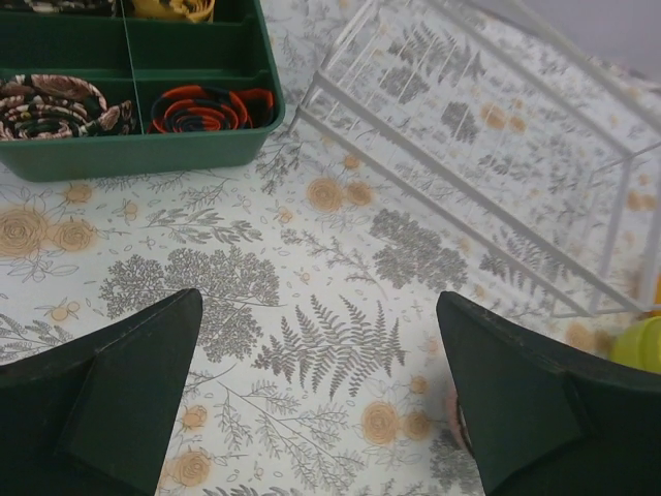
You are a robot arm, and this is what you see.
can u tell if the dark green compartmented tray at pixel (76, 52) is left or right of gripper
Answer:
left
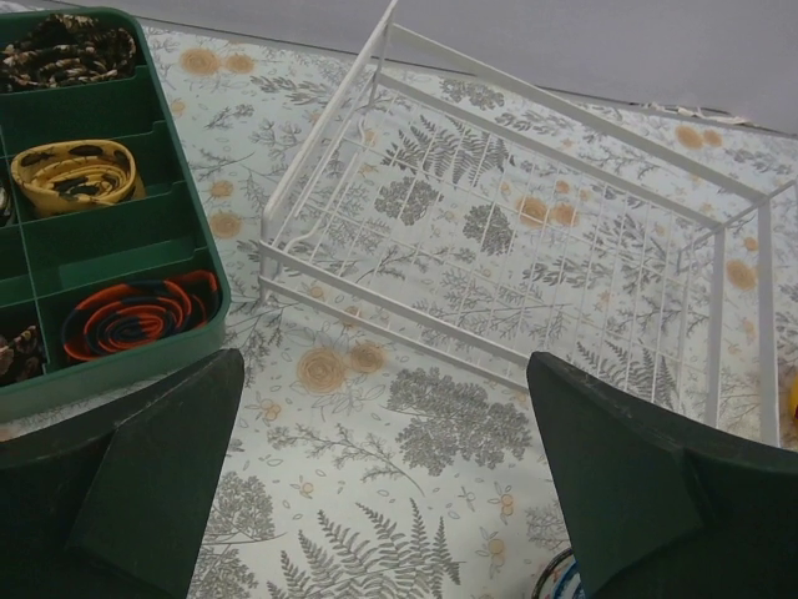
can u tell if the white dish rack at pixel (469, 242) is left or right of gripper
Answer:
right
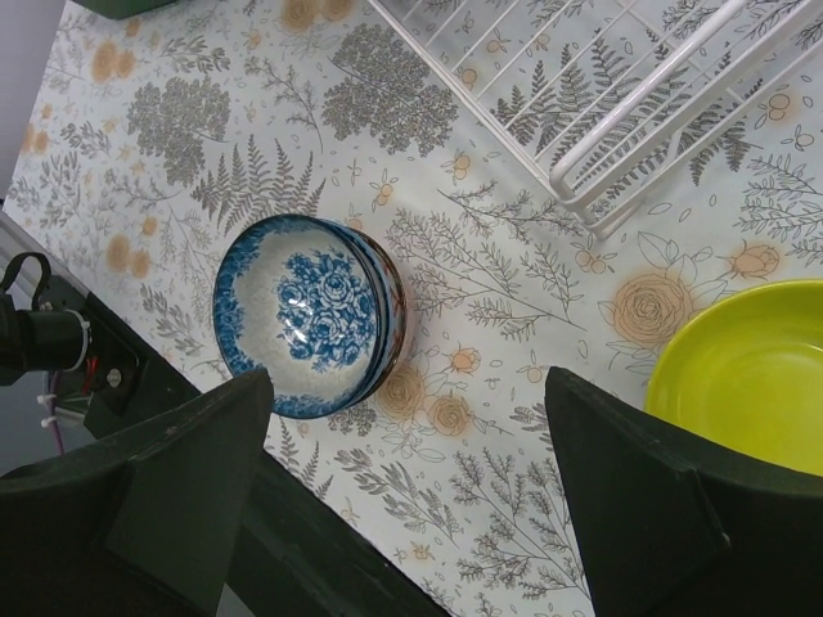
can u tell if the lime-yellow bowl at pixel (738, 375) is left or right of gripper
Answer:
right
